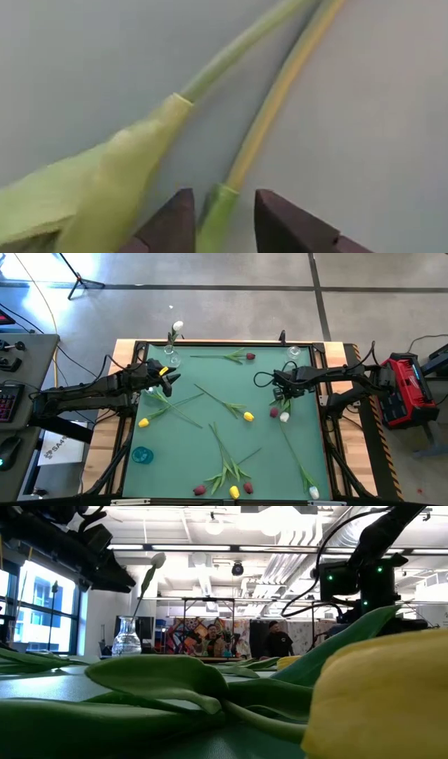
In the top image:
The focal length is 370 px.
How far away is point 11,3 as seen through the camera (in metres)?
0.09

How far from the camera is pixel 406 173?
4.63 inches

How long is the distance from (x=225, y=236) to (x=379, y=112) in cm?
6.0

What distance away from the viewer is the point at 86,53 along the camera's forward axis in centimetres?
9.6

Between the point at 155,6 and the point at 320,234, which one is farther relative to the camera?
the point at 155,6

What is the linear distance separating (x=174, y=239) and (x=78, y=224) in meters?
0.04

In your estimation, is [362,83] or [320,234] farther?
[362,83]

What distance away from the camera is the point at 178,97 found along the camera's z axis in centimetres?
10.1

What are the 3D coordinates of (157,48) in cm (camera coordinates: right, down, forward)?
(-1.8, -2.1, 9.9)

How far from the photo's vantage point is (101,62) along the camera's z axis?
0.10m

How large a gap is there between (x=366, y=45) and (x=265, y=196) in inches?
2.05

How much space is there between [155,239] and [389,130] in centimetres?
8.0

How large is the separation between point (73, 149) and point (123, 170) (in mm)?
17

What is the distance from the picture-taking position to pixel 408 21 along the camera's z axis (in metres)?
0.11

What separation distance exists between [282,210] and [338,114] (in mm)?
38

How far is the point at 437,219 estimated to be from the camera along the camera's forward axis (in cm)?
12.2

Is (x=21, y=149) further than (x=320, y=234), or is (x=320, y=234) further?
(x=21, y=149)

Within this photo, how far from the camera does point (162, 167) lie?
0.333ft

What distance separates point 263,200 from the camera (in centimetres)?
9.6

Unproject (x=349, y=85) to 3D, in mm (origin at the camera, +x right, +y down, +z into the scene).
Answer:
(36, -12, 110)

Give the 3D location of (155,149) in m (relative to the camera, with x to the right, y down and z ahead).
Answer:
(-0.019, 0.006, 0.098)
